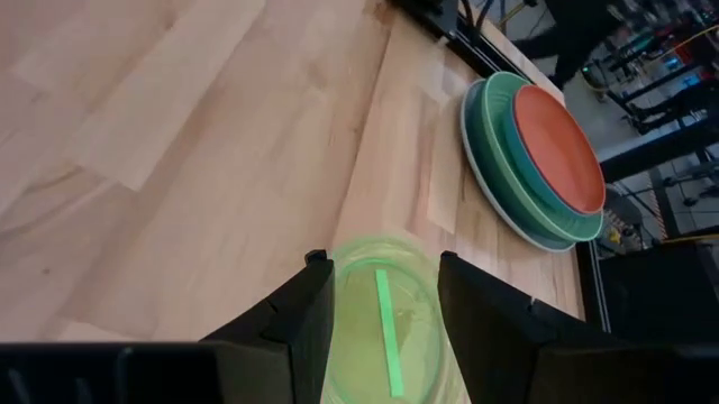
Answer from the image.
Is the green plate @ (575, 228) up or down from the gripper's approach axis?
down
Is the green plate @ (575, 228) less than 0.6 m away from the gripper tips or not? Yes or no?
yes
